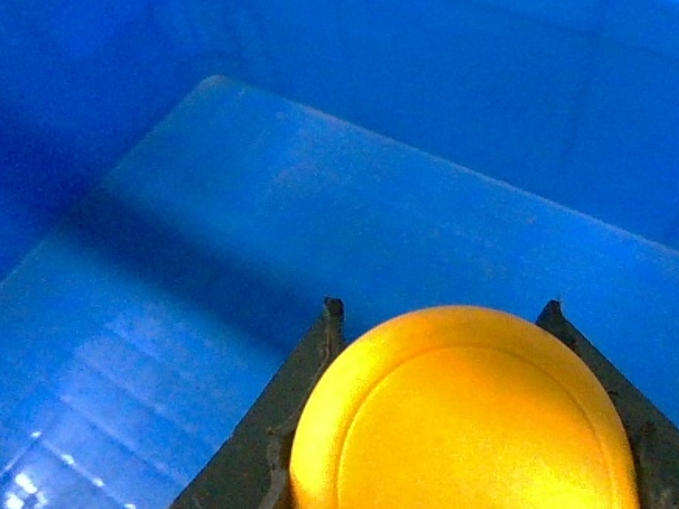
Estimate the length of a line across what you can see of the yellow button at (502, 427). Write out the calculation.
True size ≈ 3.7 cm
Endpoints: (296, 427), (623, 427)
Apparent size = 623 - 296 = 327 px
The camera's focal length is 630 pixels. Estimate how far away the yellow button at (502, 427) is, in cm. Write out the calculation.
Depth = focal length * true size / apparent size = 630 * 3.7 / 327 = 7.1 cm
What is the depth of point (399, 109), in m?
0.37
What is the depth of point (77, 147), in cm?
38.2
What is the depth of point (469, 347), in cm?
7.2
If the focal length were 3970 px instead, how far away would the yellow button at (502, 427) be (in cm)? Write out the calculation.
Depth = focal length * true size / apparent size = 3970 * 3.7 / 327 = 44.9 cm
